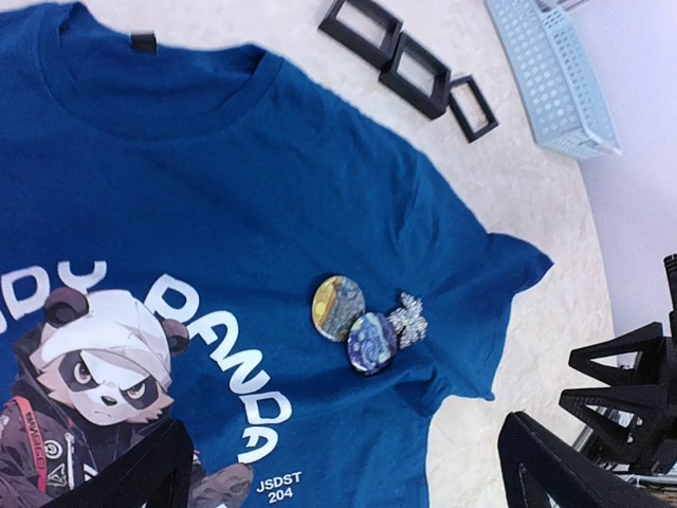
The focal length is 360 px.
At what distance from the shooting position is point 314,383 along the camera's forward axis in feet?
0.760

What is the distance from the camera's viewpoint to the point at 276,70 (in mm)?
240

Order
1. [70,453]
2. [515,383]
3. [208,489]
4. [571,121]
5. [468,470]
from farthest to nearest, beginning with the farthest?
[571,121]
[515,383]
[468,470]
[208,489]
[70,453]

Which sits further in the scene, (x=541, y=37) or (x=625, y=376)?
(x=541, y=37)

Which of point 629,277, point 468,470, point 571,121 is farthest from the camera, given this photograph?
point 629,277

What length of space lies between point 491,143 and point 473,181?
7.4 cm

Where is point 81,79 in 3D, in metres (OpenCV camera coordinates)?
(-0.161, -0.108, 0.178)

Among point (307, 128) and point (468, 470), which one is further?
point (468, 470)

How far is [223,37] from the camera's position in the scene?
0.771 ft

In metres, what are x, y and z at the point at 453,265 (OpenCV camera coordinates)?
(0.103, 0.012, 0.317)

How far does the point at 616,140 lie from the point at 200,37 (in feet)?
2.079

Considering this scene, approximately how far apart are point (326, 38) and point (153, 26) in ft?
0.480

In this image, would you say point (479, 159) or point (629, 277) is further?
point (629, 277)

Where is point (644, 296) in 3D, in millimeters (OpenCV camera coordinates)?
(576, 85, 522)

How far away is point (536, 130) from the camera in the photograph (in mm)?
447

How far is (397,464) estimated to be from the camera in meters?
0.253

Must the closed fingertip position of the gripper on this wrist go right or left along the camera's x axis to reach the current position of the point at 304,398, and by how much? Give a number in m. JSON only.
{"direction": "left", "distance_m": 0.021}

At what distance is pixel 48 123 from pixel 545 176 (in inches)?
21.52

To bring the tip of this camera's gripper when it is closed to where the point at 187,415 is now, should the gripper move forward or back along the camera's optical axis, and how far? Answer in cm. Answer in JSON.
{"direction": "forward", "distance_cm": 9.2}

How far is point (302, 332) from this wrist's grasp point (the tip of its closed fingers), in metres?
0.143

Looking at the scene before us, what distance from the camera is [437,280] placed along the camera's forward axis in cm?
30.3

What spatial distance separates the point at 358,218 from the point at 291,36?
0.161 metres

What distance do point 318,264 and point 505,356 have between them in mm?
228

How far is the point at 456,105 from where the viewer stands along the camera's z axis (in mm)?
353

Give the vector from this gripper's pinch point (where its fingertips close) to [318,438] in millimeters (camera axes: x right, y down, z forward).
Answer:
(-12, 72, 132)

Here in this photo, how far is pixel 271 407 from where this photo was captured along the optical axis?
21.1 cm

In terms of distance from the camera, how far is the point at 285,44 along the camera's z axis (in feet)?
0.860
